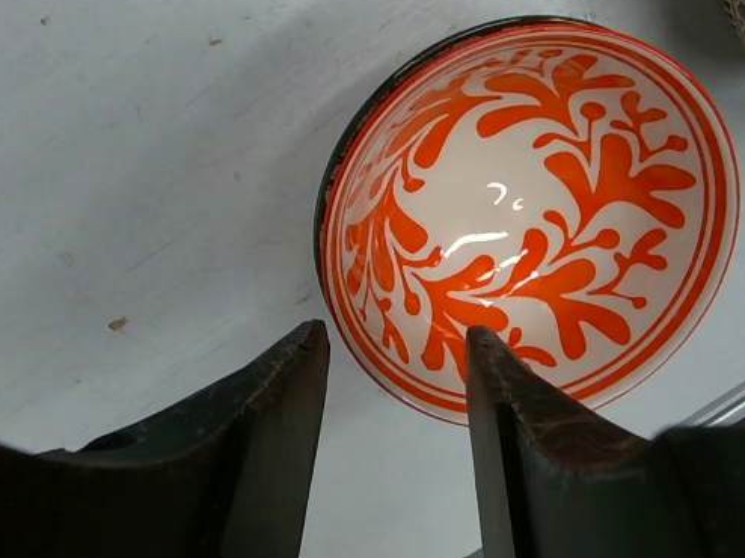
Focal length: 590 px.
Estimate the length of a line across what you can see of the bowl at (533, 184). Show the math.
True size ~ 11.4 cm
Opposite edges: (315, 242), (737, 189)
Apparent size = sqrt((737 - 315)**2 + (242 - 189)**2) = 425 px
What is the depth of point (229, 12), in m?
0.18
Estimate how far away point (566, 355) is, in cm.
19.3
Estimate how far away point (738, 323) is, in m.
0.28
